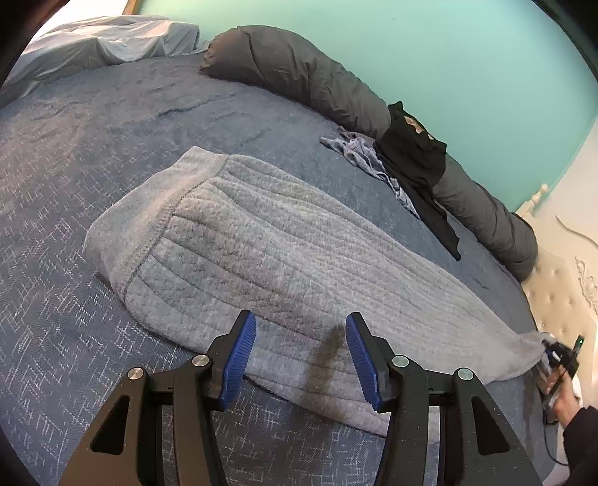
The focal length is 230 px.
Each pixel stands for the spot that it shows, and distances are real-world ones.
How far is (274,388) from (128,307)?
9.9 cm

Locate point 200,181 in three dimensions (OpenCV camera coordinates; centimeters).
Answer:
(-7.2, -5.3, 15.0)

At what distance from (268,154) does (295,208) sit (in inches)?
6.63

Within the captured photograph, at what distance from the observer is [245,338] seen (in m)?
0.097

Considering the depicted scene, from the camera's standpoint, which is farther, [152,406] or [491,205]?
[491,205]

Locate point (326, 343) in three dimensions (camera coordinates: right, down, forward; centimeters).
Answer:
(1.7, 5.7, 13.9)

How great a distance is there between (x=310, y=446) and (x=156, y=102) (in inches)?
19.97

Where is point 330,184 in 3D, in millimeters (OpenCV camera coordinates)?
(49, -110, 350)

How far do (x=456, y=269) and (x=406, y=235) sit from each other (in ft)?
0.610

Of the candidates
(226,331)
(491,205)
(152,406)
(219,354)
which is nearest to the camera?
(152,406)

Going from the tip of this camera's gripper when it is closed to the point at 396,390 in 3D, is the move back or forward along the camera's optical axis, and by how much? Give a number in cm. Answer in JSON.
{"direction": "back", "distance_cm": 6.8}

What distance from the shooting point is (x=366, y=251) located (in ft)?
0.697

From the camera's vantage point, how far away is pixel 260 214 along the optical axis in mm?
172

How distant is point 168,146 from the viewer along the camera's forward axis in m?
0.224

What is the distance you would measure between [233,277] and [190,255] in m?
0.028

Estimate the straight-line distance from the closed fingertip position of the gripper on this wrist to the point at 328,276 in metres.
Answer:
0.047

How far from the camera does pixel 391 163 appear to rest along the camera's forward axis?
0.545m

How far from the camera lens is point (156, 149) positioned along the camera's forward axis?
8.30 inches

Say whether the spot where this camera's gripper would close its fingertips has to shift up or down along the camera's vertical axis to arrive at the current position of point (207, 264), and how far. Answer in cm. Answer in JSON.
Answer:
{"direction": "up", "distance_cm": 2.9}

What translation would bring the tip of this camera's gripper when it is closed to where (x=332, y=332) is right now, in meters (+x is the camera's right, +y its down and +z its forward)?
(0.021, 0.015, 0.009)

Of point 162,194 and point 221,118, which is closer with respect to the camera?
point 162,194

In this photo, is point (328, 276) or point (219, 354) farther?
point (328, 276)

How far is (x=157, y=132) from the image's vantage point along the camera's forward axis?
23.1cm

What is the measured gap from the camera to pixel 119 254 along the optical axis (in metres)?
0.098

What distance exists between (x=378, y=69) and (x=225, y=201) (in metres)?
1.025

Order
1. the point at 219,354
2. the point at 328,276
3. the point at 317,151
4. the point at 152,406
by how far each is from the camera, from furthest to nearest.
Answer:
the point at 317,151, the point at 328,276, the point at 219,354, the point at 152,406

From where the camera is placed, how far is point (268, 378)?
12.5cm
